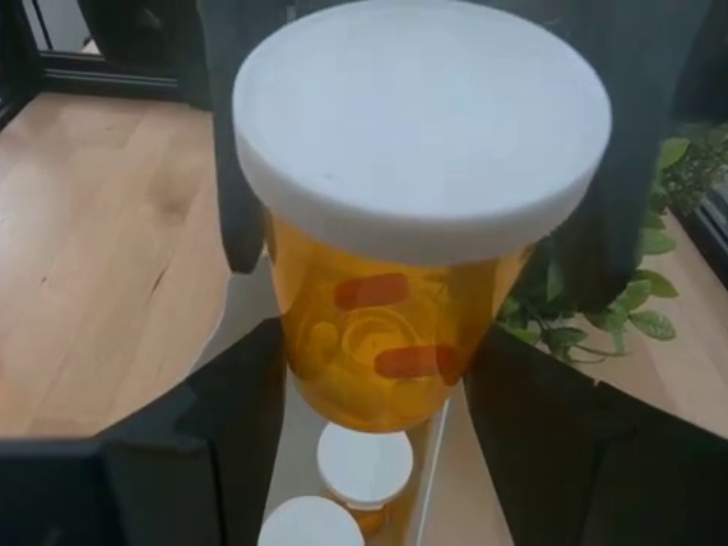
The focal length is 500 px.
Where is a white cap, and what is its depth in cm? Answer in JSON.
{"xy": [425, 122], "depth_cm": 6.0}
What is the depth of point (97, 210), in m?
0.462
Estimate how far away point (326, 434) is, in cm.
24.2
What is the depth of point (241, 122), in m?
0.060
